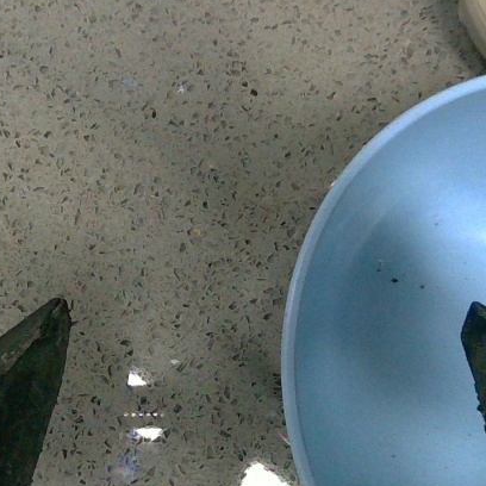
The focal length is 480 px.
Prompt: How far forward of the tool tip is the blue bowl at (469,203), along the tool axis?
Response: 5.2 cm

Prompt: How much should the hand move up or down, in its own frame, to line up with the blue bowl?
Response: up 0.1 cm

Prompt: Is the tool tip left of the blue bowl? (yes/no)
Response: yes

